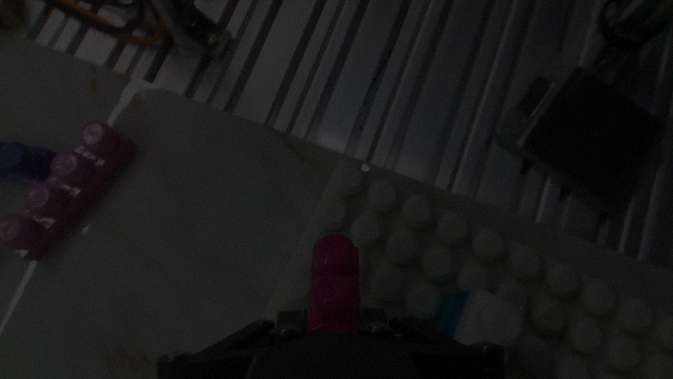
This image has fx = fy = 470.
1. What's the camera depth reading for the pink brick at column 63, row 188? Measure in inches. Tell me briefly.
Close to 15.4 inches.
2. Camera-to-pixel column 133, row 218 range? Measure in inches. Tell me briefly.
About 16.3 inches.
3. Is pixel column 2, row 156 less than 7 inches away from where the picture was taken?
nope
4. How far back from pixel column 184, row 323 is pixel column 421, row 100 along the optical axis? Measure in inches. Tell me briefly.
Just about 2.4 inches.
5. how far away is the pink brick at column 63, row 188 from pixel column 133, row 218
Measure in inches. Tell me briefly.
roughly 2.3 inches
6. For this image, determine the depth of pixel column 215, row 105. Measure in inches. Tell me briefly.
17.4 inches.
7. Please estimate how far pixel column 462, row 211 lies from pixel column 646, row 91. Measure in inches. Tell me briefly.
Estimated: 9.0 inches.
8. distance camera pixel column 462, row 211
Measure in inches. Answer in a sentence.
That's 16.9 inches.
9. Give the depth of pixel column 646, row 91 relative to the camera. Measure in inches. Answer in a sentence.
I'd say 18.5 inches.
